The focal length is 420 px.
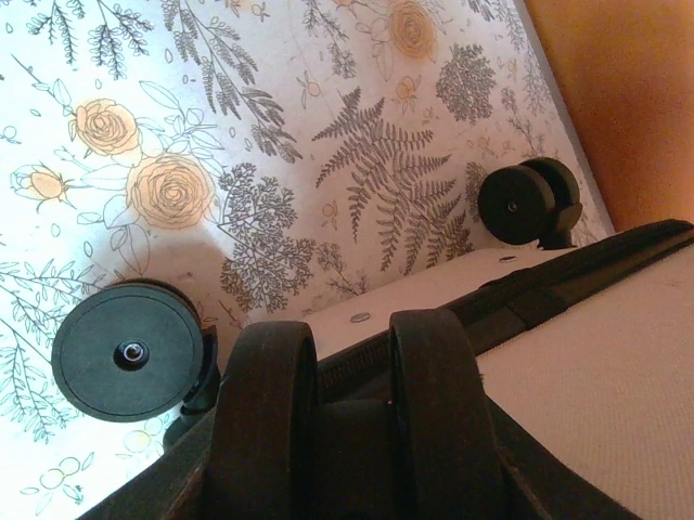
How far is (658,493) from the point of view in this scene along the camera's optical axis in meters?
0.086

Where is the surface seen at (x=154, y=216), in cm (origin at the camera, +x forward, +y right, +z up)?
(21.4, -9.8, 2.2)

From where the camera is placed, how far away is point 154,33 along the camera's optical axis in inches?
8.27

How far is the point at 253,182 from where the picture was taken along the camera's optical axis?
0.239 meters

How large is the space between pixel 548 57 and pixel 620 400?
367mm

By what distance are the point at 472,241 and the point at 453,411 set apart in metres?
0.274

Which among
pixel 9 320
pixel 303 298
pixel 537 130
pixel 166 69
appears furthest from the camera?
pixel 537 130

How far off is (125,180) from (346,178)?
0.126m

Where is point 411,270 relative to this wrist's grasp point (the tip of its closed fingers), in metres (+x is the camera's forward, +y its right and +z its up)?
(0.202, 0.043, 0.025)

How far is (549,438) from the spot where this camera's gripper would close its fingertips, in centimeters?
5.2

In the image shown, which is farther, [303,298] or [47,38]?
[303,298]

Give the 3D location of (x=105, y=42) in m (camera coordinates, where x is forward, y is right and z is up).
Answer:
(0.200, -0.115, 0.103)

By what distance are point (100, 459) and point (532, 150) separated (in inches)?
14.59

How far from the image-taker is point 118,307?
0.571 ft

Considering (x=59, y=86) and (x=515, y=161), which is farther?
(x=515, y=161)

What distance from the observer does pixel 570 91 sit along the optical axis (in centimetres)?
39.0

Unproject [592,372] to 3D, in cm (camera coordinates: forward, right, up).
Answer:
(13.1, 7.6, -3.5)

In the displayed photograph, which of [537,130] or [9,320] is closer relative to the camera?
[9,320]

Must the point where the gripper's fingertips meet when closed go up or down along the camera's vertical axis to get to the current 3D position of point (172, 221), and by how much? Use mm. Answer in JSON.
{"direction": "up", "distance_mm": 52}

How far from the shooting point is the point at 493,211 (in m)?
0.308

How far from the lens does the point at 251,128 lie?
9.32 inches

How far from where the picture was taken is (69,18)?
19.2 centimetres

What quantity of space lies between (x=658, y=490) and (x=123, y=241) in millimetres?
220

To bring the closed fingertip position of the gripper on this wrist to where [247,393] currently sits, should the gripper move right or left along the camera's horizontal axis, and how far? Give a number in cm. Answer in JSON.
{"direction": "left", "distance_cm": 1.8}

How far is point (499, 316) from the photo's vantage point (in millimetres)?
167

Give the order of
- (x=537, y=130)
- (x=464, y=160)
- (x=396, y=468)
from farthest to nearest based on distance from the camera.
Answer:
1. (x=537, y=130)
2. (x=464, y=160)
3. (x=396, y=468)

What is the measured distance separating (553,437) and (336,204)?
0.188m
